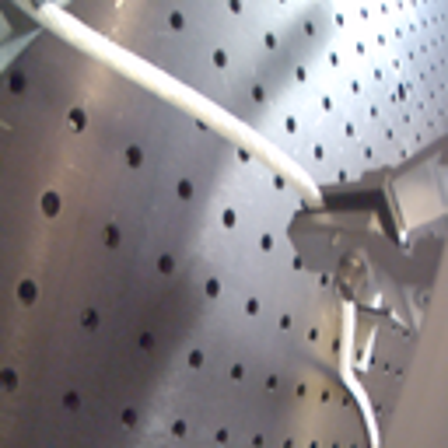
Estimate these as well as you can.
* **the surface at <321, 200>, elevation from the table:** 45 mm
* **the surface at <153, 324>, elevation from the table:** 0 mm
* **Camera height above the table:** 133 mm
